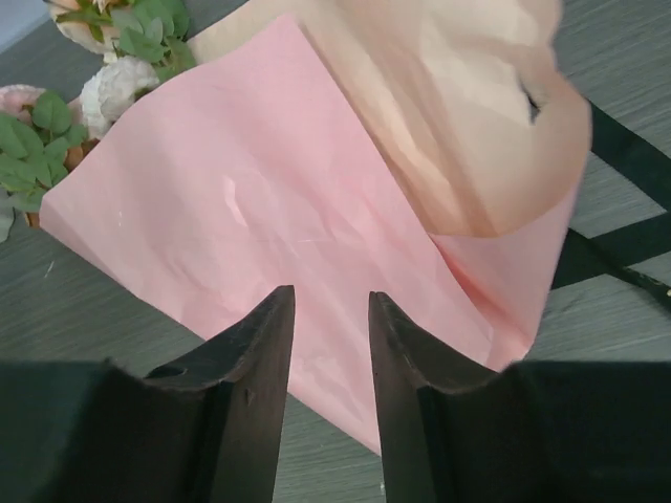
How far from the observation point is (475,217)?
10.97 inches

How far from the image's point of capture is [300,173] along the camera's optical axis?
30.0 centimetres

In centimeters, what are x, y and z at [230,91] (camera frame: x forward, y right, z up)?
(31.6, -8.3, 12.3)

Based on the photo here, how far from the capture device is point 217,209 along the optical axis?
0.318 m

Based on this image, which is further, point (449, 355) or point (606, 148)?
point (606, 148)

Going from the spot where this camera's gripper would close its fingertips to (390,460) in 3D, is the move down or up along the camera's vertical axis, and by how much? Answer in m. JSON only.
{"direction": "down", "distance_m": 0.031}

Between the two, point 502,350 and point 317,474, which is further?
point 317,474

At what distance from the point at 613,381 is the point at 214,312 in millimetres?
336

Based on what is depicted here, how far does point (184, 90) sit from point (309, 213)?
0.478 feet

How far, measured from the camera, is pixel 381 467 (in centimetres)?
29.8

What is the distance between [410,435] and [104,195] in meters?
0.362

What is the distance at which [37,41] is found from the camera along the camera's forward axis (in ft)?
1.726

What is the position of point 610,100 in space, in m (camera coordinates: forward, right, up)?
(0.277, 0.186, 0.103)

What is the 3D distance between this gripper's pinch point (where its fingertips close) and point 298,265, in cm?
14.1

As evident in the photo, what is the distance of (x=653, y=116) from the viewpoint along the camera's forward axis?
0.266 meters

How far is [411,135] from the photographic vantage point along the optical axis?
0.307m

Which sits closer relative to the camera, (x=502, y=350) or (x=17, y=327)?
(x=502, y=350)

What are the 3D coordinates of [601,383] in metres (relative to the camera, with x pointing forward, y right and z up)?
(0.033, 0.022, -0.011)

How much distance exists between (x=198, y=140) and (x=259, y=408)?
0.900 feet

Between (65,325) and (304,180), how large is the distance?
0.325 m

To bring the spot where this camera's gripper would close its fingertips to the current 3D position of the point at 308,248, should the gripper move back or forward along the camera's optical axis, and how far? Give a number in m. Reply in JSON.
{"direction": "forward", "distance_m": 0.141}

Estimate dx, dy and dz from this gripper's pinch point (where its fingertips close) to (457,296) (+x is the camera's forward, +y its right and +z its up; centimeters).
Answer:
(10.6, 7.8, -1.0)

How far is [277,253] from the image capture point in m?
0.299

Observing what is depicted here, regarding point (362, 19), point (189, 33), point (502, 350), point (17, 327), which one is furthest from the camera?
point (17, 327)

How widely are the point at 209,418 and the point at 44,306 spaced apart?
1.638 ft

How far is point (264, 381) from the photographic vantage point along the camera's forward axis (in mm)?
96

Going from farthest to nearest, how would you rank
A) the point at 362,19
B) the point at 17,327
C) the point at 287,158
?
the point at 17,327, the point at 362,19, the point at 287,158
